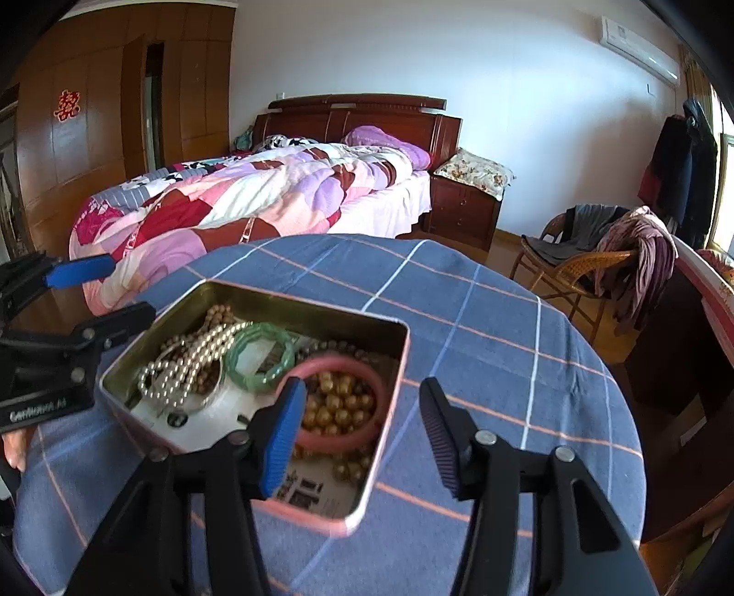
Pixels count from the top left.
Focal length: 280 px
In three-dimensional space, how far apart are the point at column 380, row 173 and the point at column 408, row 280? Reply in plain English.
From the point at column 380, row 173 to the point at column 408, row 280 it is 110.2 cm.
In three-dimensional space, how far apart are the point at column 427, row 480 and the point at column 582, row 347? Reply in plain English.
From the point at column 427, row 480 to the point at column 582, row 347 it is 23.4 cm.
In three-dimensional space, how far apart are the point at column 292, row 340 and the point at column 196, row 254? Reply in plain English.
From the point at column 292, row 340 to the point at column 196, row 254 it is 41.5 cm.
Which one's further back, the point at column 292, row 340 or the point at column 261, row 134? Reply in plain English.
As for the point at column 292, row 340 and the point at column 261, row 134, the farther away is the point at column 261, row 134.
how far away is the point at column 582, row 347 from the camera in this shot
Reply in plain English.
The point at column 582, row 347 sits 23.9 cm from the camera.
